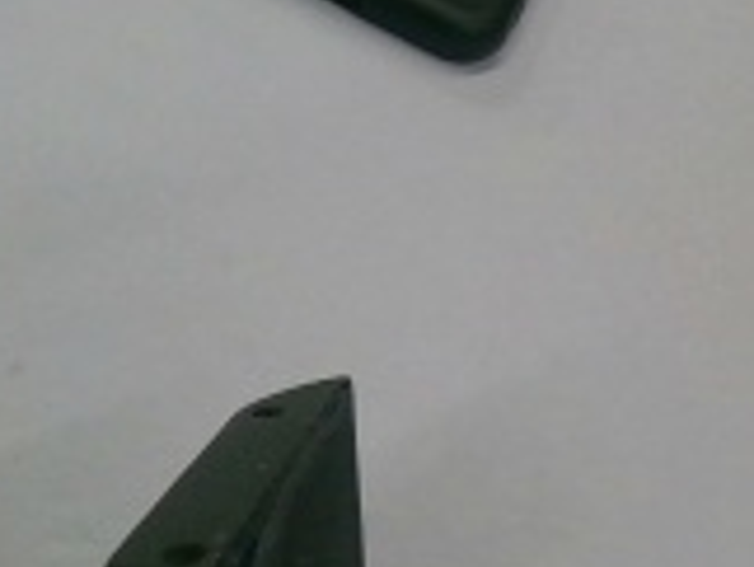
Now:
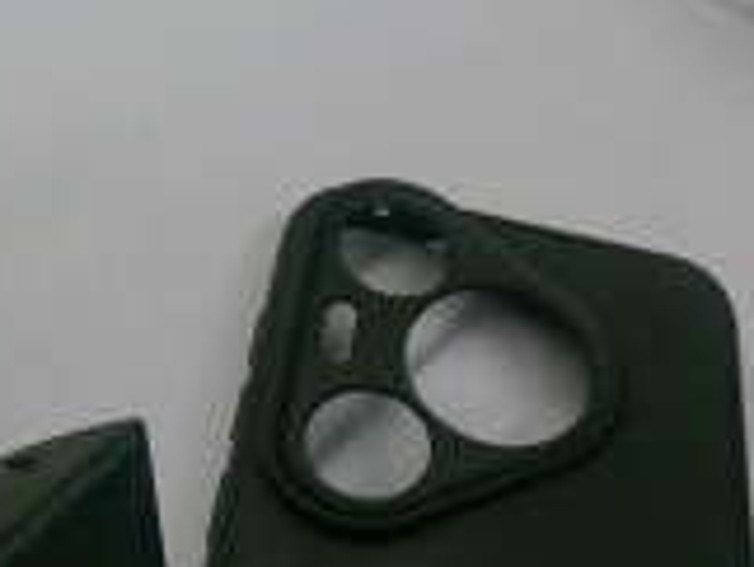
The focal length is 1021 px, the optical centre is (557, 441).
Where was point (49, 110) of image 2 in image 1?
out of view
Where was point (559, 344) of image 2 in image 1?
out of view
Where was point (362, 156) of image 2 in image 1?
out of view
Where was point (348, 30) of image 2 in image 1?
out of view
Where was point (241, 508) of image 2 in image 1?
out of view
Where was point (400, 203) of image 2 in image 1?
out of view
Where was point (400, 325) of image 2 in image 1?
out of view
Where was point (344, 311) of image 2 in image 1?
out of view
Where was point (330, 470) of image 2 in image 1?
out of view
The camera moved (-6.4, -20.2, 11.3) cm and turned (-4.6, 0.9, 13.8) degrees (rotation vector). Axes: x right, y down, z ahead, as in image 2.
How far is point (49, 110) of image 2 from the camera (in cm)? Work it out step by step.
In image 1: out of view, so can't triangulate
Depth by eye ≈ 17.2 cm
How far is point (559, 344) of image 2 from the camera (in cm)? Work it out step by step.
In image 1: out of view, so can't triangulate
Depth by eye ≈ 17.1 cm
